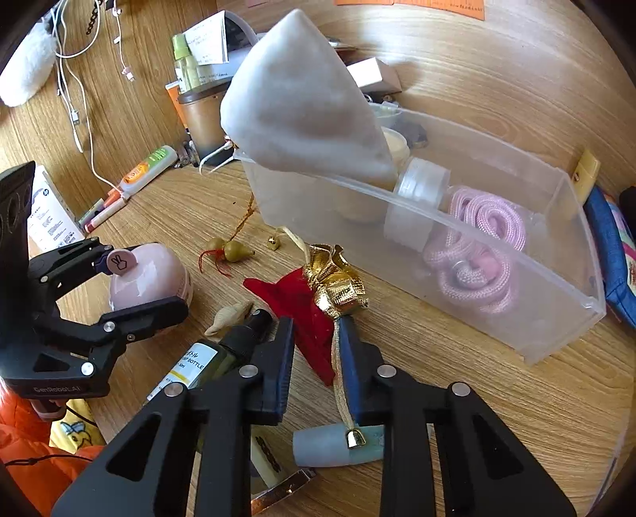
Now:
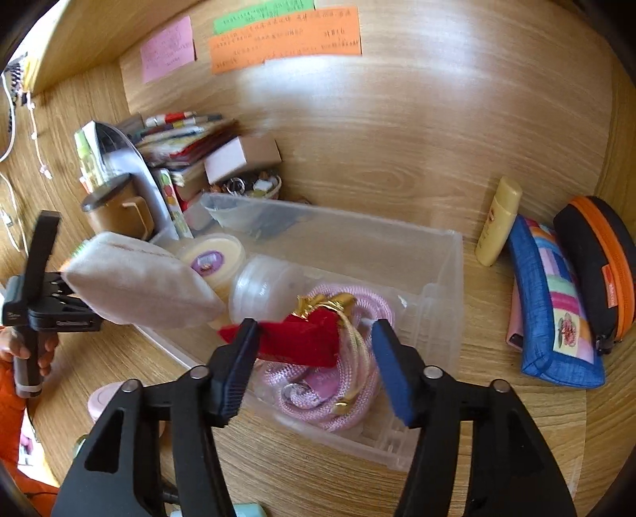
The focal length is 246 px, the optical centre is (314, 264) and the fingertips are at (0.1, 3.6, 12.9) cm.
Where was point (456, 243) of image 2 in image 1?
[565, 180]
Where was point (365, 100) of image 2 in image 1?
[483, 57]
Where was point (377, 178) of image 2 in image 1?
[486, 123]
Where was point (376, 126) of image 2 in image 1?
[491, 79]
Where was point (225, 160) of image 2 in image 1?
[356, 75]
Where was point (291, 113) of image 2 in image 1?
[413, 52]
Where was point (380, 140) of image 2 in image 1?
[493, 92]
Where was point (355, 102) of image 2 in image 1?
[475, 56]
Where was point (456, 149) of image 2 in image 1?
[552, 116]
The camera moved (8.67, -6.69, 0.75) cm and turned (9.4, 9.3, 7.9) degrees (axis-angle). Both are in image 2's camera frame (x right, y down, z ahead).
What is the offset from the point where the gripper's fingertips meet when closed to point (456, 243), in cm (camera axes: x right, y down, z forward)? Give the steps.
Same point in image 1: (565, 180)
Lens distortion: too large to triangulate
Estimated depth ≈ 15.7 cm
Right of the camera ≈ 10.4 cm
Down from the camera ≈ -1.5 cm
Offset = (right, down, depth) - fingertips = (10.4, -1.5, 15.7) - (0.1, 3.6, 12.9) = (10.3, -5.1, 2.8) cm
Between the fingers? no
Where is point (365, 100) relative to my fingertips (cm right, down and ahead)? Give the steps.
Same point in image 1: (483, 57)
Lens distortion: too large to triangulate
Estimated depth ≈ 22.3 cm
Right of the camera ≈ 5.6 cm
Down from the camera ≈ -18.0 cm
Offset = (right, down, depth) - fingertips = (5.6, -18.0, 22.3) - (0.1, 3.6, 12.9) = (5.5, -21.6, 9.4) cm
Between the fingers? no
